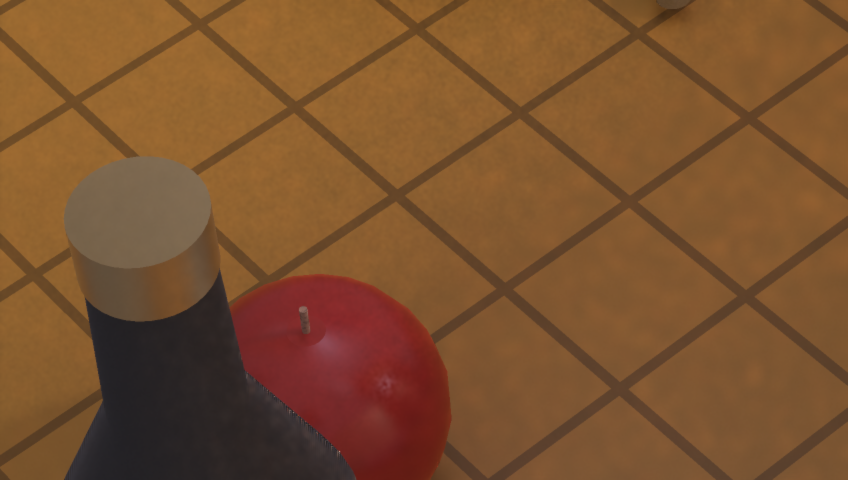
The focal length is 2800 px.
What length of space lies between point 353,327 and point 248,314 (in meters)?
0.033

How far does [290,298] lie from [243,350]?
0.89 inches

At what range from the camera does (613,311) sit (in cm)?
92.7

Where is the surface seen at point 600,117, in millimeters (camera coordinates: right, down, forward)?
(62, -43, 984)

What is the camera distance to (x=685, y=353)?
914mm

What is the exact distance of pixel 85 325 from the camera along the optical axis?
36.87 inches

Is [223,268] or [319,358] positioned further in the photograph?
[223,268]

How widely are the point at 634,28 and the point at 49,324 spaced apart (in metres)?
0.239

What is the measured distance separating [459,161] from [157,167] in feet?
1.331

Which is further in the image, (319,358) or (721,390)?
(721,390)

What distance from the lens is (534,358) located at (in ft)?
3.006

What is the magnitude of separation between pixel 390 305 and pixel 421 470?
0.167ft

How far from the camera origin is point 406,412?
831 millimetres

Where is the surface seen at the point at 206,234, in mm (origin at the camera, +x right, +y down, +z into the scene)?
(-44, -1, 564)

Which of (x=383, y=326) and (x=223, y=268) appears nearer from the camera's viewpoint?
(x=383, y=326)

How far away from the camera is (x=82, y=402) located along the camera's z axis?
36.05 inches

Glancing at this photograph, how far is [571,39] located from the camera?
100.9cm

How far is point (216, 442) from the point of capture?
1.987 ft

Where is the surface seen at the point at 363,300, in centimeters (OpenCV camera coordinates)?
(-1.8, 1.8, 84.5)

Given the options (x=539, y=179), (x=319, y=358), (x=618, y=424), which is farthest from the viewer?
(x=539, y=179)

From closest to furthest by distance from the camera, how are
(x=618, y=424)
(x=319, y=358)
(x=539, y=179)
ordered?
1. (x=319, y=358)
2. (x=618, y=424)
3. (x=539, y=179)

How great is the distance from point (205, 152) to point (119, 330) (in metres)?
0.412

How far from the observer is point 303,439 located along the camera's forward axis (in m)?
0.636
